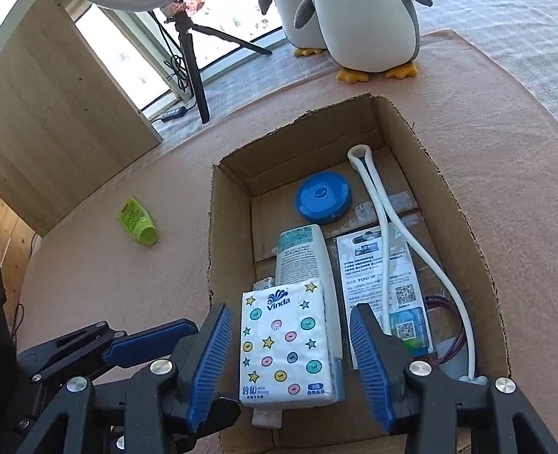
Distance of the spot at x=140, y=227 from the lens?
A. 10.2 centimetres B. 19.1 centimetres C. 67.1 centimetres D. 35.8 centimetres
D

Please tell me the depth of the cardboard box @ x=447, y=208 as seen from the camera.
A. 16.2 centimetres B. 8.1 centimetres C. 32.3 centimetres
A

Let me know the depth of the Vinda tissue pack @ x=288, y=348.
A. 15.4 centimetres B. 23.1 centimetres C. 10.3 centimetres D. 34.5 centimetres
A

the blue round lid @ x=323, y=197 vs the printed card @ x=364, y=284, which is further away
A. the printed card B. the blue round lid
B

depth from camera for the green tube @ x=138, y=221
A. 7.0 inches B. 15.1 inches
B

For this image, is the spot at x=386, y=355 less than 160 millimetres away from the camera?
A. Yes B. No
A

